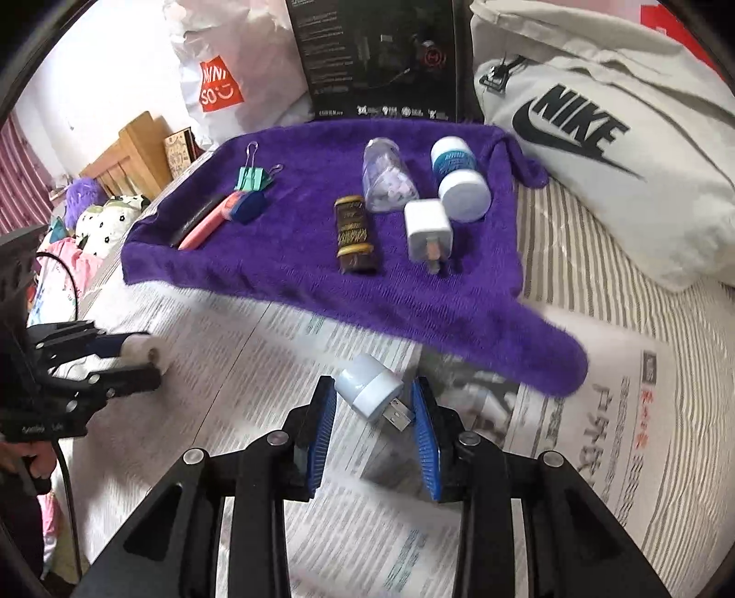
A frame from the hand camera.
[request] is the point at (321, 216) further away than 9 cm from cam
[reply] Yep
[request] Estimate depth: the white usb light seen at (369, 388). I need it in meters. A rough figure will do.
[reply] 0.11 m
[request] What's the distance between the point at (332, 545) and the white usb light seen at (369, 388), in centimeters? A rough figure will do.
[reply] 8 cm
